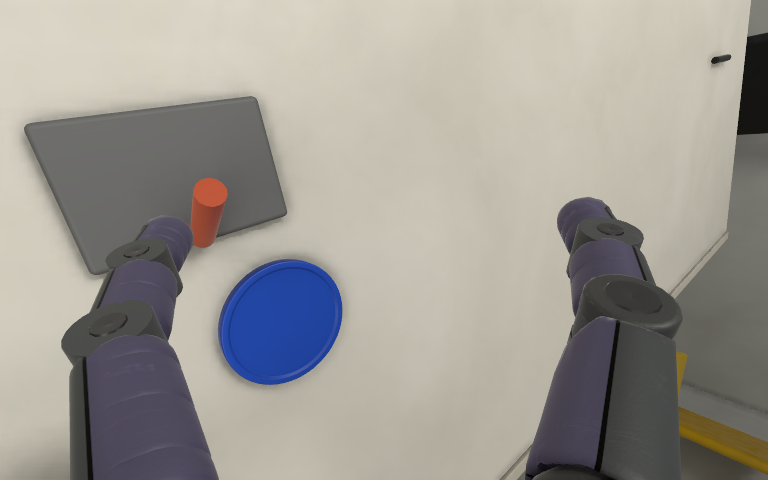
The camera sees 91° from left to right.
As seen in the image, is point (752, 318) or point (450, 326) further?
point (752, 318)

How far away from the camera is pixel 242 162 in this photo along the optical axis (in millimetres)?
267

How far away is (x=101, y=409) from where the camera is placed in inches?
2.54

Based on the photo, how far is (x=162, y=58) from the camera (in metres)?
0.24

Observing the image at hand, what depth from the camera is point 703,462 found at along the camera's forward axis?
2.04 meters

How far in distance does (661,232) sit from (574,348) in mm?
970

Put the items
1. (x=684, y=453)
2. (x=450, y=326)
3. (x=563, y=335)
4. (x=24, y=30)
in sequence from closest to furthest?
(x=24, y=30), (x=450, y=326), (x=563, y=335), (x=684, y=453)

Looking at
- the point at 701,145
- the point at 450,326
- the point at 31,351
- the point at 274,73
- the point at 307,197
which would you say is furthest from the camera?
the point at 701,145

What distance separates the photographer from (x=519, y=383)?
56.2cm

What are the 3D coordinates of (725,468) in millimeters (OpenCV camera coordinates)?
(1810, 1211, 1988)

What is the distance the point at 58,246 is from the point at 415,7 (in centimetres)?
33.8

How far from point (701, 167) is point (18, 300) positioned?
128.2 cm

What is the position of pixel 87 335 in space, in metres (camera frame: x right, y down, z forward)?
(-0.064, 0.020, 0.080)

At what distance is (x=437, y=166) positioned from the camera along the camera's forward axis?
396 millimetres

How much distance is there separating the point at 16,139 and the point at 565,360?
0.28m

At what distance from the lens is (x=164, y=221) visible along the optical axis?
128 mm

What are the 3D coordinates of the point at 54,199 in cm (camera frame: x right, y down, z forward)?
(-19.0, -2.3, 21.6)

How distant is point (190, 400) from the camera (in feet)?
0.24

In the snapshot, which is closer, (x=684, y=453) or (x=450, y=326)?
(x=450, y=326)

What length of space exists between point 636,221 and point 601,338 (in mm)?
819

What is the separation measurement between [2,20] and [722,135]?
141.9cm

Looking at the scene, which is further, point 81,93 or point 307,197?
point 307,197

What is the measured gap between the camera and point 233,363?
284mm
